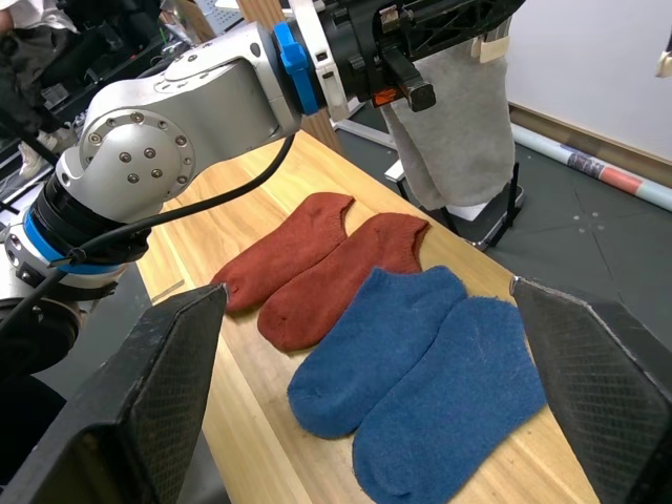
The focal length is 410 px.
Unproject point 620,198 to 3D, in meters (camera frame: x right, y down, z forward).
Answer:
(0.711, -0.124, 1.015)

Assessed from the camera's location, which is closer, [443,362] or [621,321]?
[621,321]

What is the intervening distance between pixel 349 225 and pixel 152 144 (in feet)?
0.877

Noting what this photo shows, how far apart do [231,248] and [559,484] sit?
0.391 meters

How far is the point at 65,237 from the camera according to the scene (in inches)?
9.16

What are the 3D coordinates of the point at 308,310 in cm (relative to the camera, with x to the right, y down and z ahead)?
(-2.6, 5.8, 38.3)

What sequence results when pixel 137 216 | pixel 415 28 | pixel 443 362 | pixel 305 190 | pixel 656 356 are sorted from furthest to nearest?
pixel 305 190, pixel 443 362, pixel 137 216, pixel 415 28, pixel 656 356

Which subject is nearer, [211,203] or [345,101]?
[345,101]

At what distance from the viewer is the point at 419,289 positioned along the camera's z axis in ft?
1.160

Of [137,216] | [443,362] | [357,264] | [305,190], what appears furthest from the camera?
[305,190]

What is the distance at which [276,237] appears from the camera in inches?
18.49

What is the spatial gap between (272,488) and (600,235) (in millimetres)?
986

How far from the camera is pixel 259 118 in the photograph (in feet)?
0.736

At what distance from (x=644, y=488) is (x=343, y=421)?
267 mm

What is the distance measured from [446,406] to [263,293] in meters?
0.212

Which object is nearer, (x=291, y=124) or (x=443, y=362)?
(x=291, y=124)

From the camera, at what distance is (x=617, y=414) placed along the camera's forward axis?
66 mm

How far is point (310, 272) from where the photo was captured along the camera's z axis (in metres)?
0.417

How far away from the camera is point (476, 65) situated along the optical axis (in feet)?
0.893

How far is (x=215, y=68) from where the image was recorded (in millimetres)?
207

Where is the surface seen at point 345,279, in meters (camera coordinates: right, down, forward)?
(0.010, 0.030, 0.393)

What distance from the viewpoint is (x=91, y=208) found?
225 mm

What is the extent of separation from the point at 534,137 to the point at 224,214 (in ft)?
3.249
